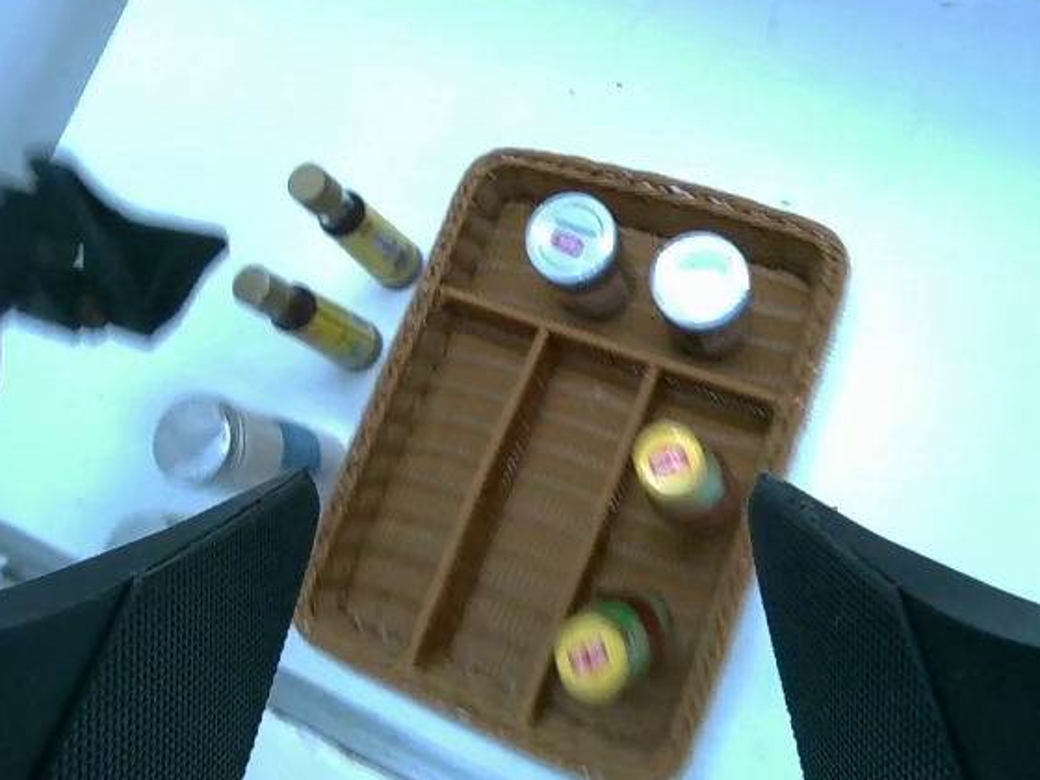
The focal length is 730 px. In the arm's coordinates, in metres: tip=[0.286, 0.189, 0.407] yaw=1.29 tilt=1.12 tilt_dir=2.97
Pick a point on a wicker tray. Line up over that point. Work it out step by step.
Wicker tray: at (489, 504)
Where the gripper would land: (670, 544)
Gap right in the picture: about -0.129 m
Gap up in the picture: about 0.027 m
Picture right, in the arm's axes = (cos(yaw), sin(yaw)) = (cos(1.29), sin(1.29)) = (0.277, 0.961)
Picture up, in the arm's axes = (-sin(yaw), cos(yaw)) = (-0.961, 0.277)
Move = gap right * picture right + gap up * picture up = -0.129 * (0.277, 0.961) + 0.027 * (-0.961, 0.277) = (-0.062, -0.116) m
New position = tip + move = (0.286, 0.189) + (-0.062, -0.116) = (0.224, 0.073) m
Length of the move = sqrt((-0.062)^2 + (-0.116)^2) = 0.132 m
Lined up before the move (within 0.02 m)? 0.132 >= 0.02, so no
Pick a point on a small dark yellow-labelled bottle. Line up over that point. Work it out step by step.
Small dark yellow-labelled bottle: at (364, 234)
Where the gripper would land: (670, 544)
Gap right in the picture: about -0.209 m
Gap up in the picture: about 0.219 m
Picture right, in the arm's axes = (cos(yaw), sin(yaw)) = (cos(1.29), sin(1.29)) = (0.277, 0.961)
Picture up, in the arm's axes = (-sin(yaw), cos(yaw)) = (-0.961, 0.277)
Move = gap right * picture right + gap up * picture up = -0.209 * (0.277, 0.961) + 0.219 * (-0.961, 0.277) = (-0.268, -0.140) m
New position = tip + move = (0.286, 0.189) + (-0.268, -0.140) = (0.018, 0.049) m
Length of the move = sqrt((-0.268)^2 + (-0.140)^2) = 0.302 m
Lined up before the move (within 0.02 m)? 0.302 >= 0.02, so no
